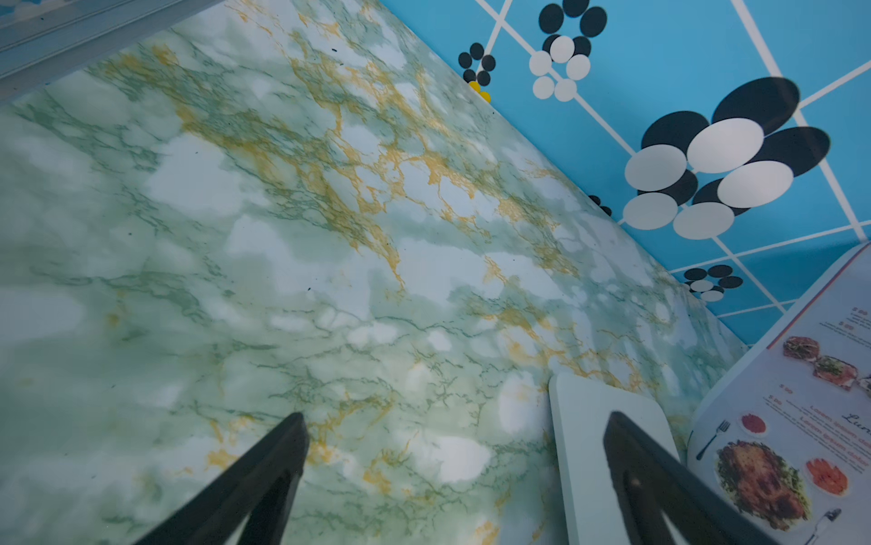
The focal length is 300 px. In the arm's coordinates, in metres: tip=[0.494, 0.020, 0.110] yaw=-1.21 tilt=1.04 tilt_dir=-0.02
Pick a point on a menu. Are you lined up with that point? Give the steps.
Menu: at (778, 449)
Where the gripper would land if it went straight down: (359, 423)
Error right in the image ~ 0.330 m
Error up in the image ~ -0.022 m
Image right, in the arm's axes = (cos(yaw), sin(yaw)) = (cos(-1.21), sin(-1.21)) = (0.353, -0.936)
Image up, in the arm's axes = (-sin(yaw), cos(yaw)) = (0.936, 0.353)
Move = error right * image right + error up * image up = 0.330 * (0.353, -0.936) + (-0.022) * (0.936, 0.353) = (0.096, -0.317) m
Goal = tip + move = (0.494, 0.020) + (0.096, -0.317) = (0.590, -0.297) m
Distance to move = sqrt(0.096**2 + (-0.317)**2) = 0.331 m
Lined up (within 0.02 m)? 0.331 >= 0.02, so no
